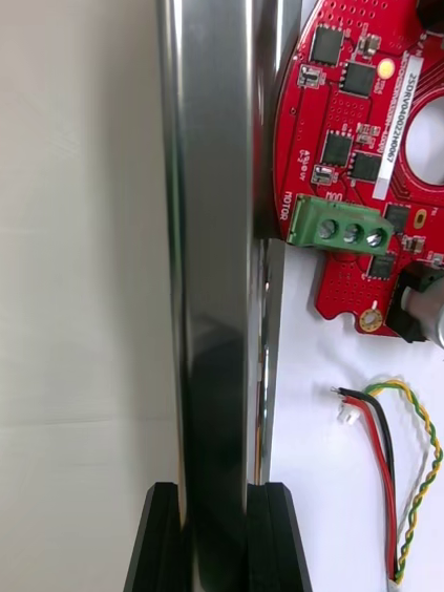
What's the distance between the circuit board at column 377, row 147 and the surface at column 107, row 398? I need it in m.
0.112 m.

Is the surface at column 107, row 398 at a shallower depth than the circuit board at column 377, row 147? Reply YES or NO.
NO.

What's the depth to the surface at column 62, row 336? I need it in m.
0.128 m.

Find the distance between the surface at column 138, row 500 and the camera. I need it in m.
0.154 m.

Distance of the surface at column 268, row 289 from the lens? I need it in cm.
13.0 cm.

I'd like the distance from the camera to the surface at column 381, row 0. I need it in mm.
101 mm.

